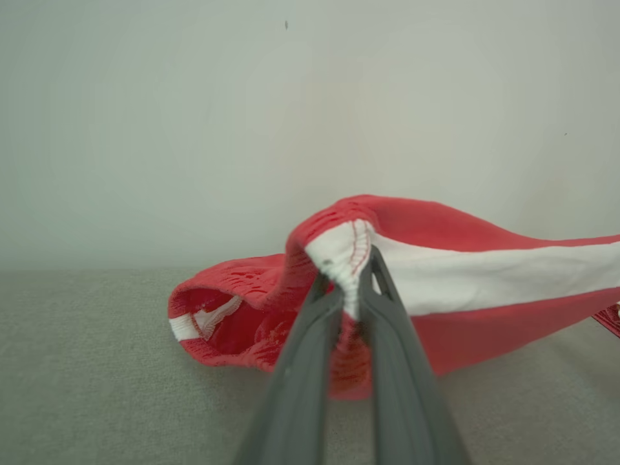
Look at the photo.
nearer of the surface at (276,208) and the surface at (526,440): the surface at (526,440)
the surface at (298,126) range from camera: 0.403 m
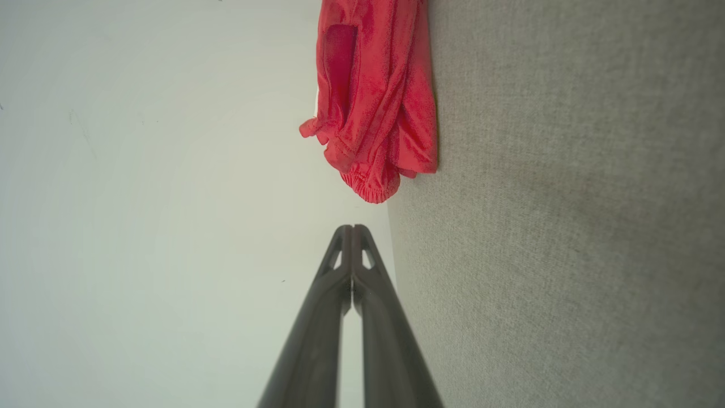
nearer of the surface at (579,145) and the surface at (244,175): the surface at (579,145)
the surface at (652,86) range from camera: 0.077 m
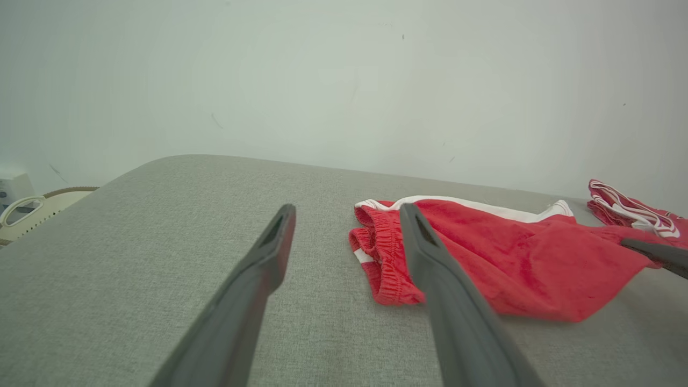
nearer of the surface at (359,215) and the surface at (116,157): the surface at (359,215)
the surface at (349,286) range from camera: 0.221 m
